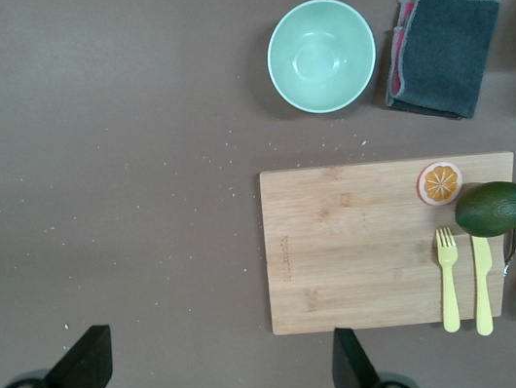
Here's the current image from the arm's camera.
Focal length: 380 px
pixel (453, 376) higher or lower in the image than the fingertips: Lower
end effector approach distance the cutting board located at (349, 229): 33.9 centimeters
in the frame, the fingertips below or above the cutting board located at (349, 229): Below
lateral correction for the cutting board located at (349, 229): Right: 14.6 centimeters
